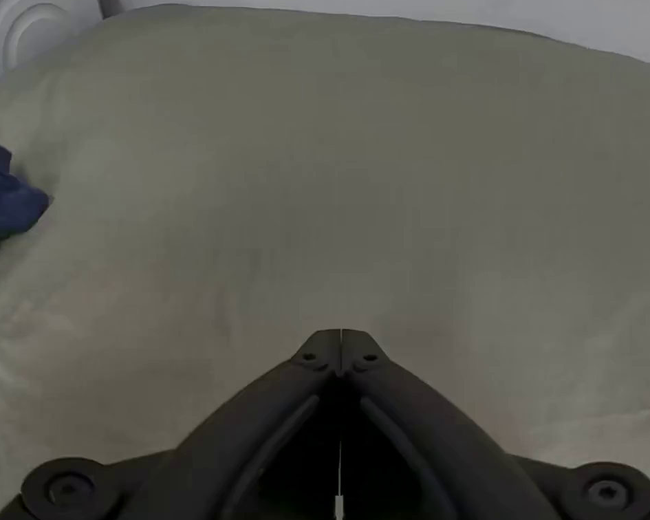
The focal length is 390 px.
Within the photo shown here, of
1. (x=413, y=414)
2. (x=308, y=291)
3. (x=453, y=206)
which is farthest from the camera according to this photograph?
(x=453, y=206)

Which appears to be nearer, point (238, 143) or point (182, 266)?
point (182, 266)

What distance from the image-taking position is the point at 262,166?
385mm

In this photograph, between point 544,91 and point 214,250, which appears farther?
point 544,91

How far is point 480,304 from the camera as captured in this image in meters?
0.272

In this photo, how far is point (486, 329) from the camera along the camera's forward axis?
0.259m

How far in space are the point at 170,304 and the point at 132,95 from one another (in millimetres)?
403

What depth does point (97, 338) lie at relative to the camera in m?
0.268

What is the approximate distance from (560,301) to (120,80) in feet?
2.297

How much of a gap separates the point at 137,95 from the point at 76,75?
244 mm

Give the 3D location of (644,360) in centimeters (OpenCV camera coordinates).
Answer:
(22.8, 9.1, 22.3)

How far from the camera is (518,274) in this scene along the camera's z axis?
284 millimetres

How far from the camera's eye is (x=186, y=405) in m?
0.240

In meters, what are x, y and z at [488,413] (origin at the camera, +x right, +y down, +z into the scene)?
(0.098, 0.100, 0.224)

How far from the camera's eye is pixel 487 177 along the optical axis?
35.9 cm

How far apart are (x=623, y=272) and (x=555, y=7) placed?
75.5 centimetres

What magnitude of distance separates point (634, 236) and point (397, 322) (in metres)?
0.245

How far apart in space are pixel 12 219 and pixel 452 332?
16.85 inches

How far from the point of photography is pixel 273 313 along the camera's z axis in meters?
0.280

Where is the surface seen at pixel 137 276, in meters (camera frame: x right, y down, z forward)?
(-0.153, 0.019, 0.303)

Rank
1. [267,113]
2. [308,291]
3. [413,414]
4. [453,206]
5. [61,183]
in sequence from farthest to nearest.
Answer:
1. [267,113]
2. [61,183]
3. [453,206]
4. [308,291]
5. [413,414]

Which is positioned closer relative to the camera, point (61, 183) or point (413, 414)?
point (413, 414)

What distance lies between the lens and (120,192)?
14.49 inches
